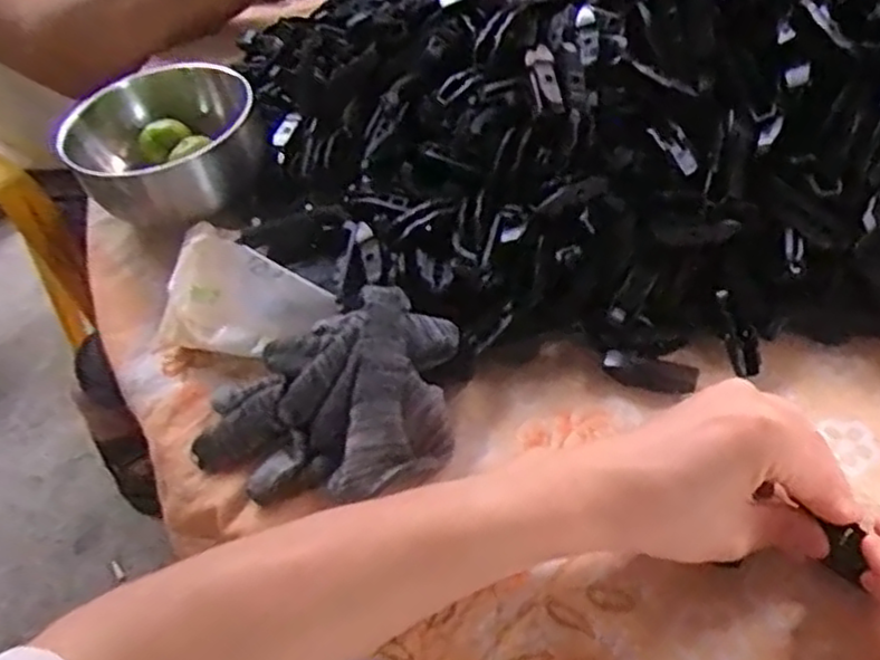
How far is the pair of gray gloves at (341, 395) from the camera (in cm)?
40.6
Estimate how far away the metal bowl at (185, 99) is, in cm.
52.0
